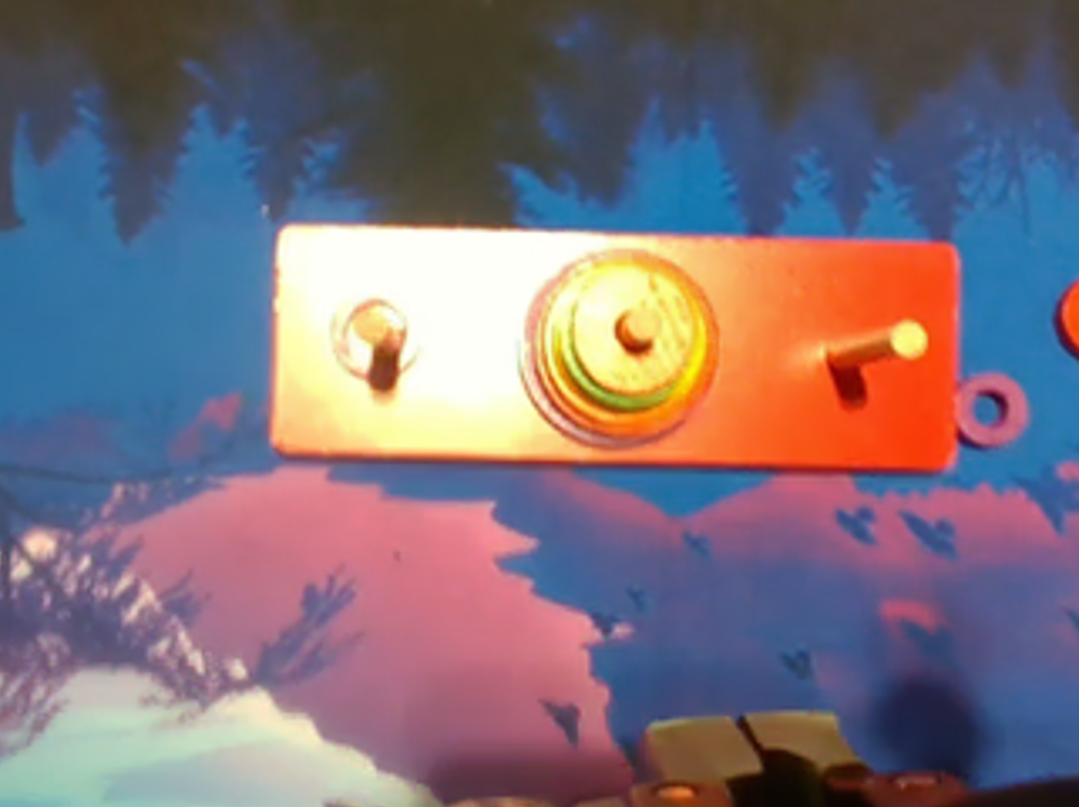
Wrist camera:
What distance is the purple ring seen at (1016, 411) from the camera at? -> 40.3 cm.
